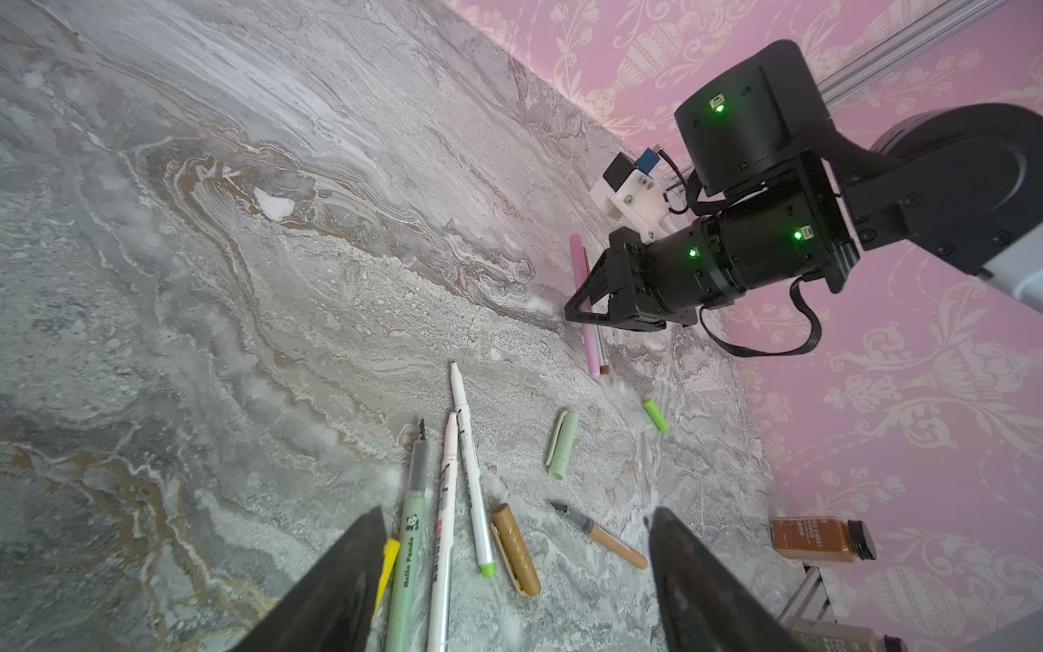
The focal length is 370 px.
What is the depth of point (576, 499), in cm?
30.9
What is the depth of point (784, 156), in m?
0.21
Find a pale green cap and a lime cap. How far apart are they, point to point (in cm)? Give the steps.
Pale green cap: at (561, 443), depth ≈ 30.5 cm
Lime cap: at (656, 414), depth ≈ 42.1 cm
Offset in the image plane ≈ 12.3 cm
Depth offset = 42.1 - 30.5 = 11.6 cm
Total distance = √(offset in the image plane² + depth offset²) = √(12.3² + 11.6²) = 16.9 cm
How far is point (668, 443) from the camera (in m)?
0.43
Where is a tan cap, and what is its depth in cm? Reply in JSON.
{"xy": [516, 550], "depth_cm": 24.4}
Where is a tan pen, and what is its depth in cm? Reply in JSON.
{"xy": [603, 537], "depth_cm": 30.0}
